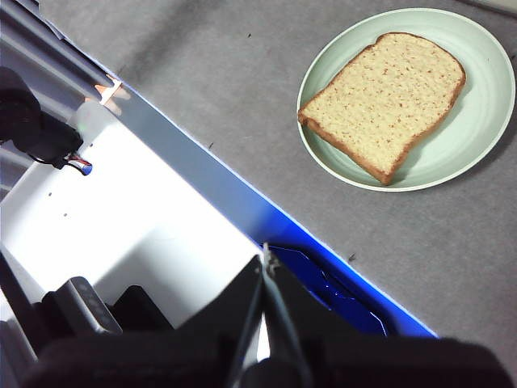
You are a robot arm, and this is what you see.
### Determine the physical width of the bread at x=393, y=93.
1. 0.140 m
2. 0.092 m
1

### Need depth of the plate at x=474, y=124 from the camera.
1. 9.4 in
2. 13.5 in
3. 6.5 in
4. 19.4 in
2

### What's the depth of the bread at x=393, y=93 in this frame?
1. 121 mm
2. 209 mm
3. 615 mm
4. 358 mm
4

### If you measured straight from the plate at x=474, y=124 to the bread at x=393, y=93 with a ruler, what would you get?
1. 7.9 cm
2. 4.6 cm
1

